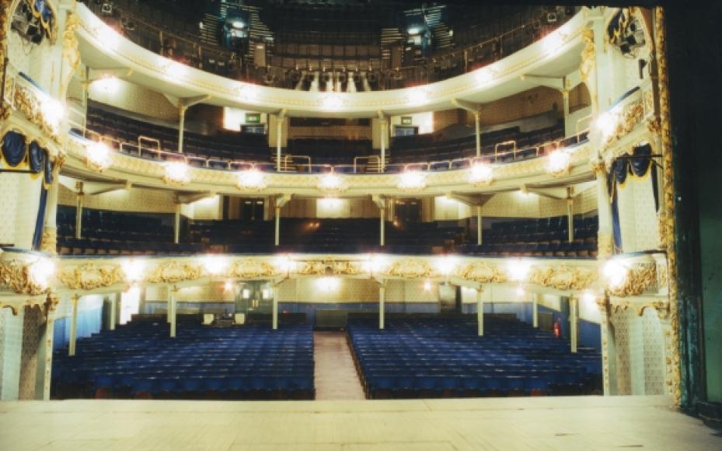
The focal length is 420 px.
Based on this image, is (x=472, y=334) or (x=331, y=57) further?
(x=331, y=57)

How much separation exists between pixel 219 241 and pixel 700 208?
18.4 metres

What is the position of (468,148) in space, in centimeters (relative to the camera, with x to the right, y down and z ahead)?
(535, -386, 2083)

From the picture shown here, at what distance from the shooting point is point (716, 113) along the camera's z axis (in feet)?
15.7

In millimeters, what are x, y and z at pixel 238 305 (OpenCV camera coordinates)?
(-6298, 4112, 21531)

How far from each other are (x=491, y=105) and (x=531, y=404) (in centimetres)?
2011

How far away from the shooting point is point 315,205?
77.8 feet

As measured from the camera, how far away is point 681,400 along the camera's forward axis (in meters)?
4.77

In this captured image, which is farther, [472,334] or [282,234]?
[282,234]

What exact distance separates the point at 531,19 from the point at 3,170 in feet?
63.3

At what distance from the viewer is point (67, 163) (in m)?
12.7

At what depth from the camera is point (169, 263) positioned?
15.1 m

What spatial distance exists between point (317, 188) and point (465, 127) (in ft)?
30.1

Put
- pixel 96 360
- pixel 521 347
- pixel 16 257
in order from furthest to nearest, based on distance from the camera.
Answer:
pixel 521 347 > pixel 96 360 > pixel 16 257

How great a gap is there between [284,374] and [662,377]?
29.7 ft

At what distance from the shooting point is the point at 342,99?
20359 mm

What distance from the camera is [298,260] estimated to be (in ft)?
60.0

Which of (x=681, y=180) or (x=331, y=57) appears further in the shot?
(x=331, y=57)

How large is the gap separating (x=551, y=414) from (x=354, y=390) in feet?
26.3

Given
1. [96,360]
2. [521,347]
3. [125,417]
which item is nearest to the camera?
[125,417]

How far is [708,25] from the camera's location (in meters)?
4.80

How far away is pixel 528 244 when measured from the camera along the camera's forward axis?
15.7 metres

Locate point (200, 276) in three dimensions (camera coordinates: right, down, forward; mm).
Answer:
(-6338, 2015, 16516)
